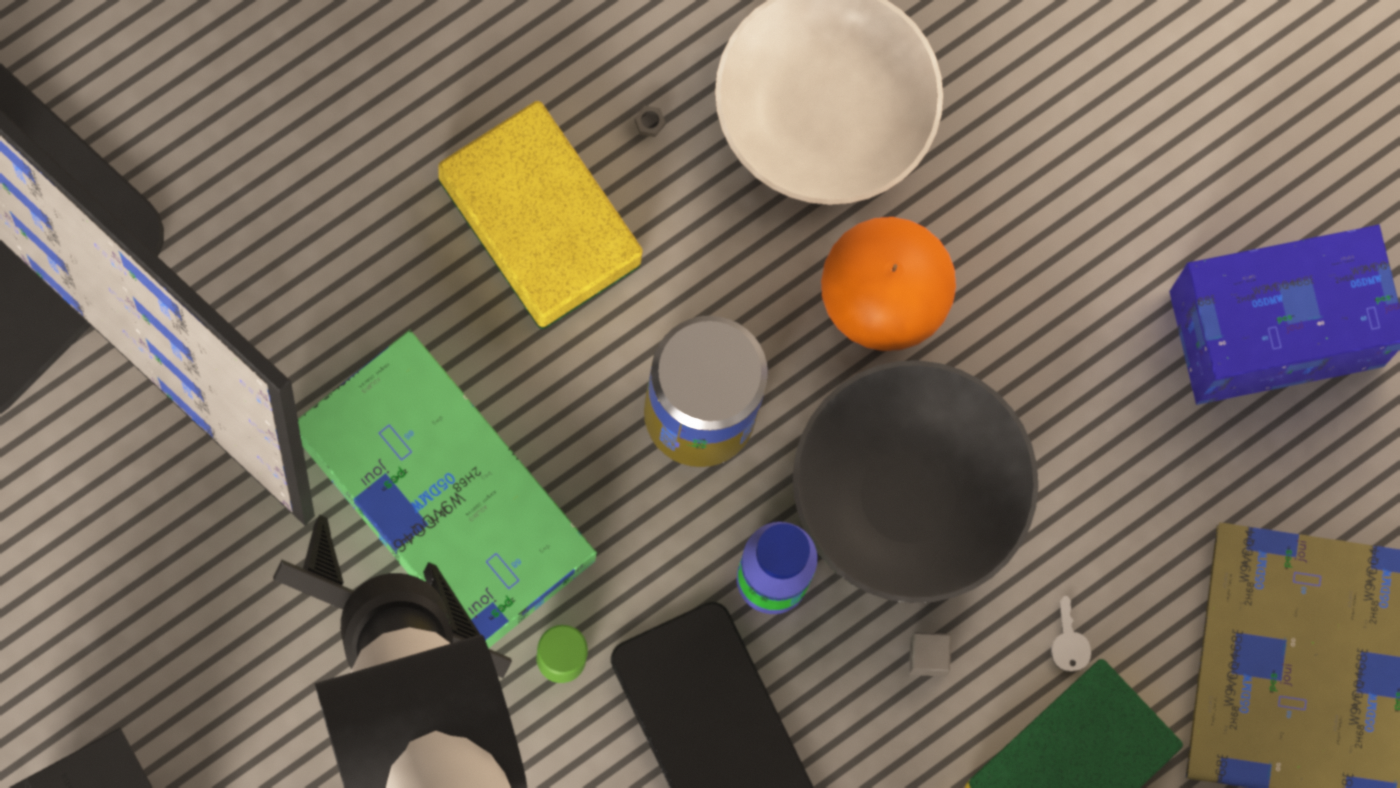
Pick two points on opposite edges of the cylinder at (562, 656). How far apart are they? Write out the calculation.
Actual span ≈ 3.3 cm
Edge pixels: (562, 625), (562, 682)
Span in the image = 682 − 625 = 57 px
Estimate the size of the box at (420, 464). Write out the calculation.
Actual span ≈ 17.4 cm
Edge pixels: (348, 378), (539, 606)
Span in the image = √((539 − 348)² + (606 − 378)²) = 297 px
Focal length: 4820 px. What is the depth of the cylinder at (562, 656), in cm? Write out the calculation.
Distance from the camera = focal length × actual span / span in the image = 4820 × 3.3 / 57 = 279.1 cm
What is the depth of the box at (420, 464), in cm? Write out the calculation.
Distance from the camera = focal length × actual span / span in the image = 4820 × 17.4 / 297 = 282.4 cm
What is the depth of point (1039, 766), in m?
2.78
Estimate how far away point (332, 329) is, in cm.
284.0
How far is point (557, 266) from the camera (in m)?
2.82
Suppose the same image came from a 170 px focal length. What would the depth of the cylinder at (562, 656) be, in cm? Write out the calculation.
Distance from the camera = focal length × actual span / span in the image = 170 × 3.3 / 57 = 9.8 cm
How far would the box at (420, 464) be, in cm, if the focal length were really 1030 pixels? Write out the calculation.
Distance from the camera = focal length × actual span / span in the image = 1030 × 17.4 / 297 = 60.3 cm
